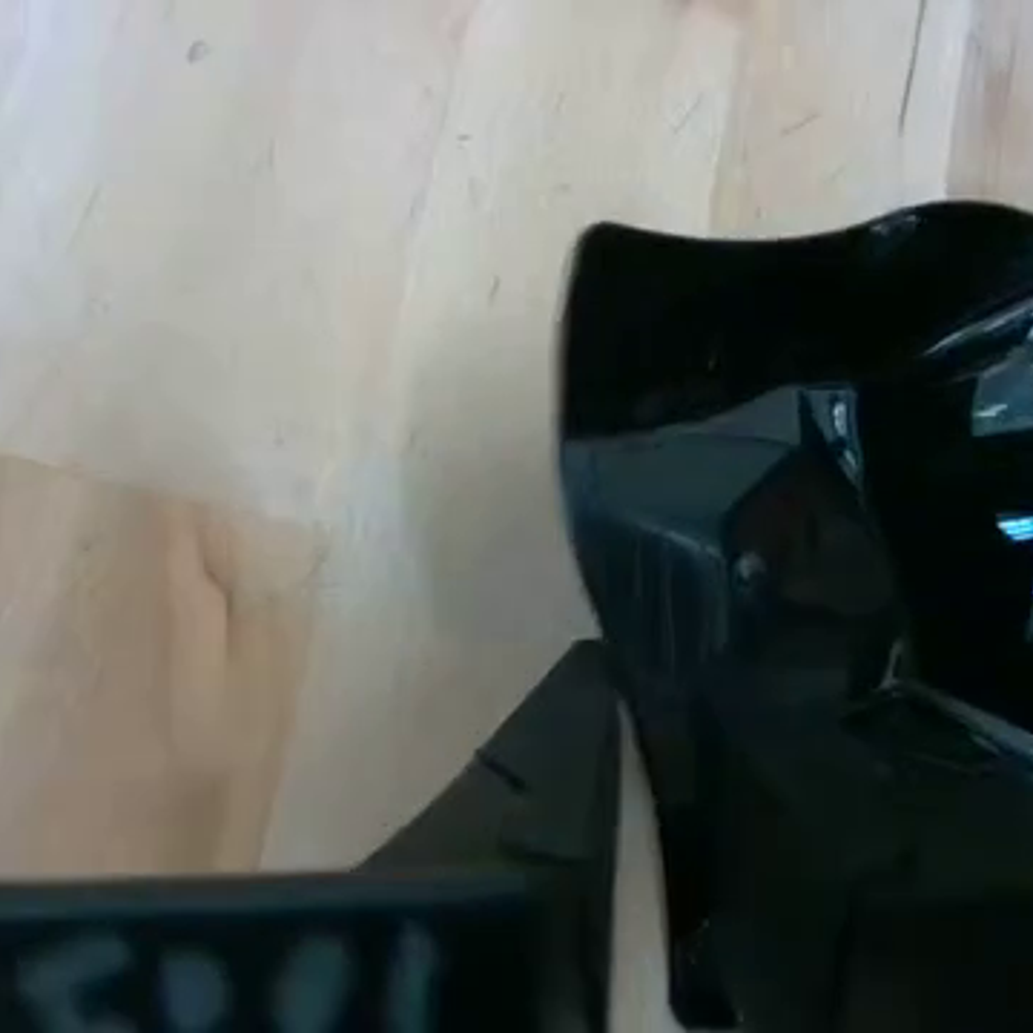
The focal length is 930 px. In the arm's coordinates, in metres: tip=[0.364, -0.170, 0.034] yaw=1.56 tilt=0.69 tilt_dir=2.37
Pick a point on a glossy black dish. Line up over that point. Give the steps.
Glossy black dish: pixel (853, 535)
Spot straight below the gripper: (585, 681)
Error right in the image ≈ 0.021 m
Error up in the image ≈ 0.018 m
Image right, in the arm's axes = (cos(yaw), sin(yaw)) = (cos(1.56), sin(1.56)) = (0.011, 1.000)
Image up, in the arm's axes = (-sin(yaw), cos(yaw)) = (-1.000, 0.011)
Move = error right * image right + error up * image up = 0.021 * (0.011, 1.000) + 0.018 * (-1.000, 0.011) = (-0.018, 0.021) m
Target = tip + move = (0.364, -0.170) + (-0.018, 0.021) = (0.346, -0.149) m
Length of the move = sqrt((-0.018)^2 + 0.021^2) = 0.028 m
Already lined up (within 0.02 m)? 0.028 >= 0.02, so no
